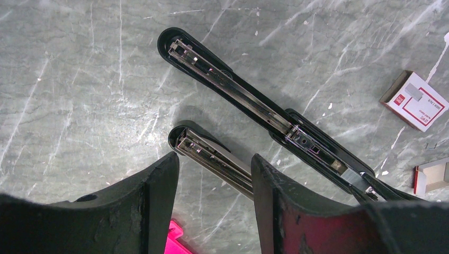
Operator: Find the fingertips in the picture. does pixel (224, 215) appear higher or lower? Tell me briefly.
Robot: Pixel (224, 215) is lower in the picture.
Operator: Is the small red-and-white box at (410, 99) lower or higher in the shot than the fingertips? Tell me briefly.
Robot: The small red-and-white box at (410, 99) is higher in the shot.
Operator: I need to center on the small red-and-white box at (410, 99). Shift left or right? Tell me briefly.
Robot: Should be right.
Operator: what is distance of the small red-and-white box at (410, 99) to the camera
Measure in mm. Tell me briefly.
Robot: 238 millimeters from the camera.
